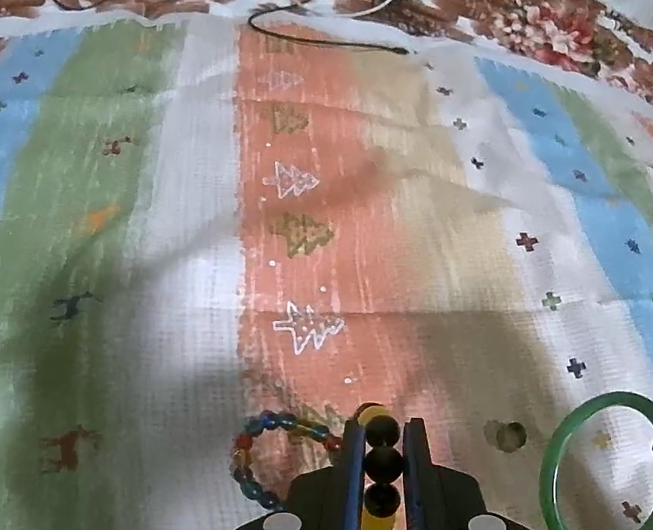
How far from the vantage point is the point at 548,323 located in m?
0.328

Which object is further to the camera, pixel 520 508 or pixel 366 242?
pixel 366 242

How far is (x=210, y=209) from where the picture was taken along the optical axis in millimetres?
329

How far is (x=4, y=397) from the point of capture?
21.2 cm

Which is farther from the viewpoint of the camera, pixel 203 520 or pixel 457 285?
pixel 457 285

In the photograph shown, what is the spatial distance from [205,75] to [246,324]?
0.275 m

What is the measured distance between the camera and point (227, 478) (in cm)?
22.0

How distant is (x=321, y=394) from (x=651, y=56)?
41.05 inches

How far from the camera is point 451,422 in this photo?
0.866 feet

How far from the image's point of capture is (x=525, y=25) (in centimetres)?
71.1

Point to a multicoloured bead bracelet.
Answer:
(266, 435)

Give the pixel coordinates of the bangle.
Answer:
[559, 467]

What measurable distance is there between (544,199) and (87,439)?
41.9cm

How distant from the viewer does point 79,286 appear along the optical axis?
0.261 metres

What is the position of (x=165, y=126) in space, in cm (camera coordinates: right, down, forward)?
(-13.7, -11.8, 37.4)

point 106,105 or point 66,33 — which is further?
point 66,33

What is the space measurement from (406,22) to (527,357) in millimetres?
518

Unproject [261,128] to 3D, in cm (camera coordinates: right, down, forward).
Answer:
(-5.7, -11.6, 39.3)

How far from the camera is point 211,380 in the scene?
25.2 cm
